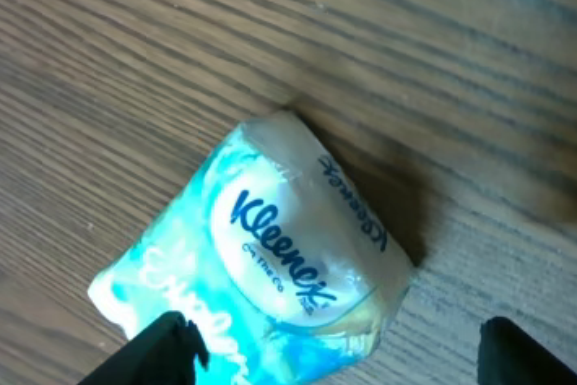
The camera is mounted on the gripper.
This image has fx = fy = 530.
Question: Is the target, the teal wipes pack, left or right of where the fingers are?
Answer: Left

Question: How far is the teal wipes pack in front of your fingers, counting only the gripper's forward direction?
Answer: 1.8 centimeters

